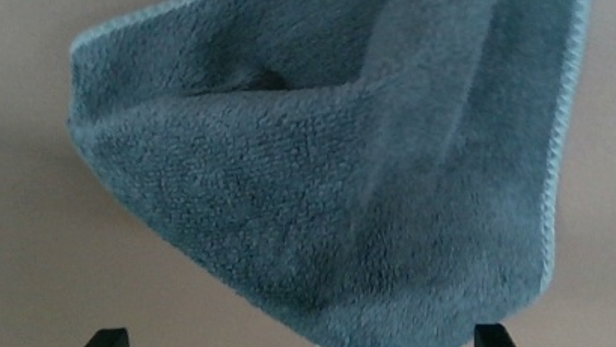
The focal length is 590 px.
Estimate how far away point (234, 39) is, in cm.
20.6
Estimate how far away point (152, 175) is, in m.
0.180
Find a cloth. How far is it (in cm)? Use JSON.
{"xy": [356, 181], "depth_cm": 17.6}
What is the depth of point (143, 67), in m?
0.205
